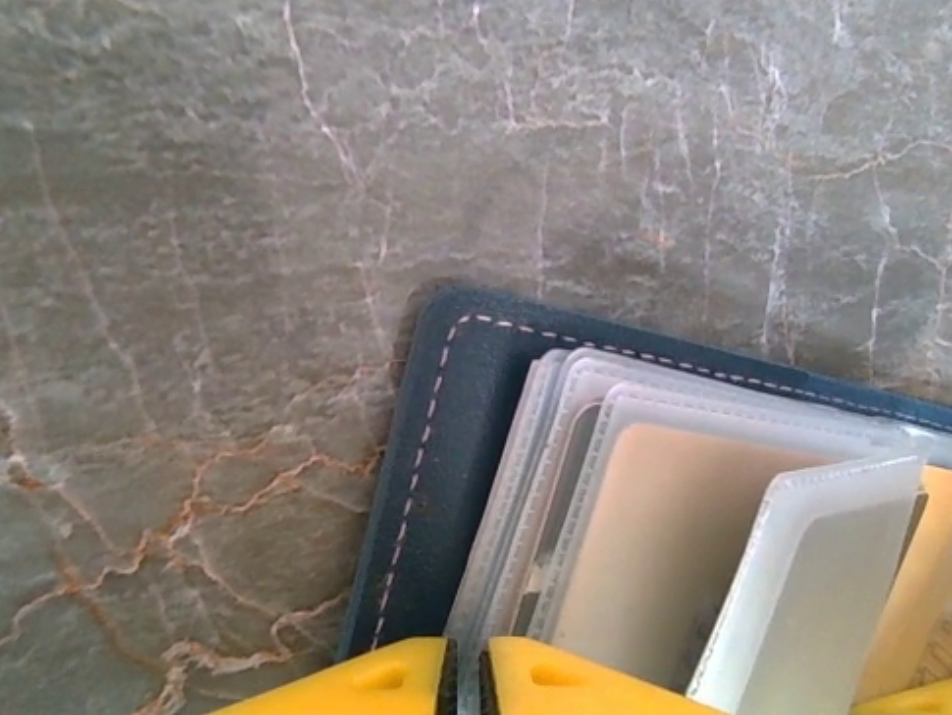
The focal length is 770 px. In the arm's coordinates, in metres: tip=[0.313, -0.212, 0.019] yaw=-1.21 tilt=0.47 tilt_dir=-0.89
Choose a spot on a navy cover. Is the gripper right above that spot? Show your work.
Navy cover: pixel (423, 464)
Where the gripper would land: (462, 669)
Offset right in the picture ≈ -0.003 m
Offset up in the picture ≈ 0.027 m
Picture right, in the arm's axes = (cos(yaw), sin(yaw)) = (cos(-1.21), sin(-1.21)) = (0.353, -0.936)
Picture up, in the arm's axes = (-sin(yaw), cos(yaw)) = (0.936, 0.353)
Move = offset right × picture right + offset up × picture up = -0.003 × (0.353, -0.936) + 0.027 × (0.936, 0.353) = (0.024, 0.012) m
New position = tip + move = (0.313, -0.212) + (0.024, 0.012) = (0.337, -0.200) m
Distance to move = √(0.024² + 0.012²) = 0.027 m
Lined up (within 0.02 m)? 0.027 ≥ 0.02, so no
